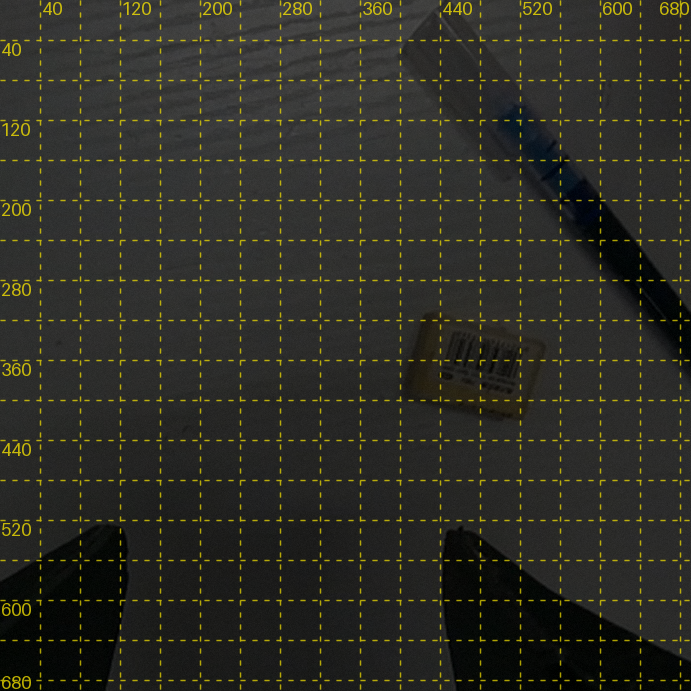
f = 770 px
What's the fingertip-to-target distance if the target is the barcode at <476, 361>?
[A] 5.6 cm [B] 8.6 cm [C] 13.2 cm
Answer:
B
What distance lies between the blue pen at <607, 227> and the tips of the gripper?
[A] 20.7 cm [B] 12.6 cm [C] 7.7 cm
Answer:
B
